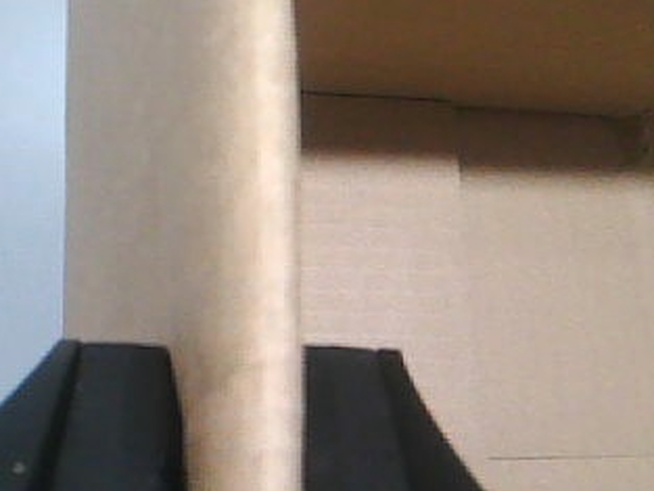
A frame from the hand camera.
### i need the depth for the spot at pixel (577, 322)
37.1 centimeters

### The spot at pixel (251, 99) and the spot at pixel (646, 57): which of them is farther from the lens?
the spot at pixel (646, 57)

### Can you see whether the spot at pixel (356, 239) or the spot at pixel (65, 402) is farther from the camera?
the spot at pixel (356, 239)

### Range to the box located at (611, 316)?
37.6 centimeters

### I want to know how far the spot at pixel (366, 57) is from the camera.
34.0 centimeters

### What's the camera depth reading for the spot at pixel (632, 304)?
38.0 centimeters

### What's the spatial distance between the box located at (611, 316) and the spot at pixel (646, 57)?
9.0 centimeters

